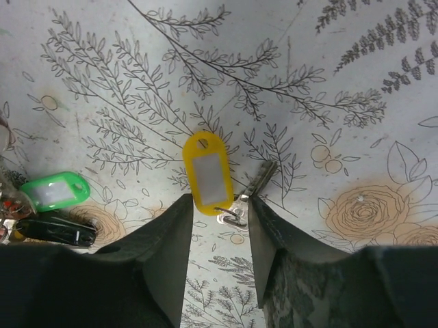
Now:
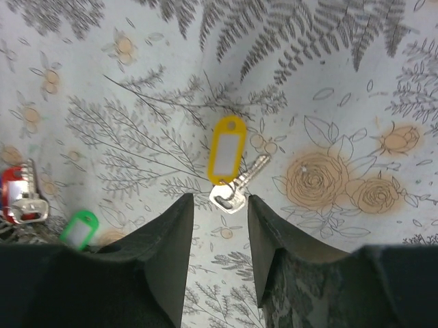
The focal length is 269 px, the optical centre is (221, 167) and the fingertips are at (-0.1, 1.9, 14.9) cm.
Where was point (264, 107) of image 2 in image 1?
[350, 116]
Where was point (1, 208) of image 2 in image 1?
out of view
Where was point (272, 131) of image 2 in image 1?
[345, 148]
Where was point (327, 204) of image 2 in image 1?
[366, 238]
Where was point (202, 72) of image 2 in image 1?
[285, 39]
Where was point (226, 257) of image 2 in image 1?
[226, 260]
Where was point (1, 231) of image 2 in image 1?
out of view
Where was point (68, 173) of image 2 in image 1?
[36, 123]
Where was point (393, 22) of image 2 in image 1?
out of view
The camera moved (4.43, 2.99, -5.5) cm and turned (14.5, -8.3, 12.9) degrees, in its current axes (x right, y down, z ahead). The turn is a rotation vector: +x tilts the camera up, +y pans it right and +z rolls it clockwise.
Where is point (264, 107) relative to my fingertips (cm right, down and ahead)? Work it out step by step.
Same point in image 1: (350, 116)
Lens distortion: small
With the camera's turn undone = (350, 116) rotated by (-14.5, 8.3, -12.9) degrees = (389, 150)
Parallax in x = 389 - 264 = 125 px
Pixels from centre = 389 - 221 = 168 px
Depth = (focal length × move right - pixels from centre × move ahead) / parallax = (269 × 4.43 - 168 × (-5.5)) / 125 = (1191.67 - (-924)) / 125 = 2115.67 / 125 = 16.9 cm
Right of the camera = (x - centre x) × depth / focal length = (264 - 221) × 16.9 / 269 = 2.7 cm
Down from the camera = (y - centre y) × depth / focal length = (107 - 167) × 16.9 / 269 = -3.8 cm
From the fingertips = (right, down, depth) - fingertips = (2.7, -3.8, 16.9) - (-0.1, 1.9, 14.9) = (2.8, -5.7, 2.0) cm
Between the fingers? no
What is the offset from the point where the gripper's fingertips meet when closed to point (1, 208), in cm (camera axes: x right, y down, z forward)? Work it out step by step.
Same point in image 1: out of view, so can't triangulate
Depth by eye ≈ 21.6 cm
Right of the camera ≈ -18.0 cm
Down from the camera ≈ 3.4 cm
From the fingertips = (right, down, depth) - fingertips = (-18.0, 3.4, 21.6) - (-0.1, 1.9, 14.9) = (-17.9, 1.5, 6.7) cm
Between the fingers? no
